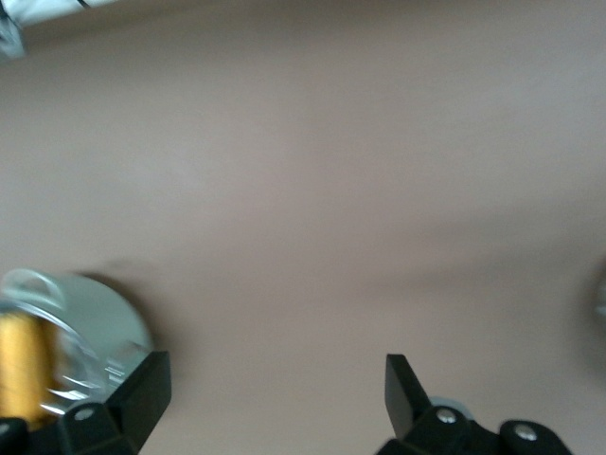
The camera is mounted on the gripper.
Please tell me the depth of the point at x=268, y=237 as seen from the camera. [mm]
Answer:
550 mm.
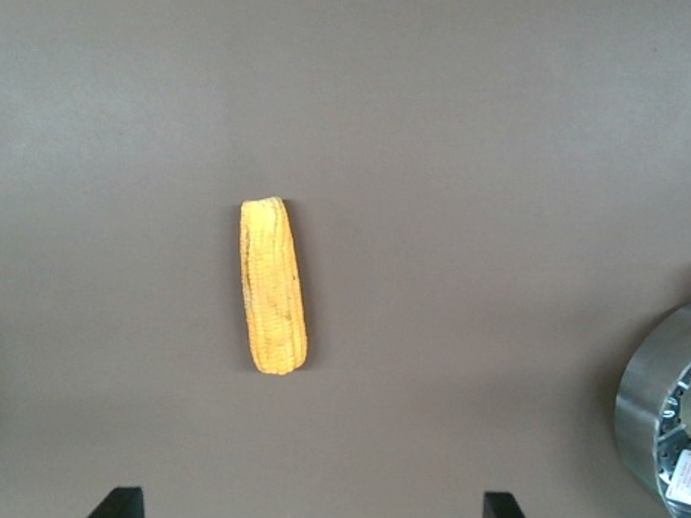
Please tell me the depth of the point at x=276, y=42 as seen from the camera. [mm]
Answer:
509 mm.
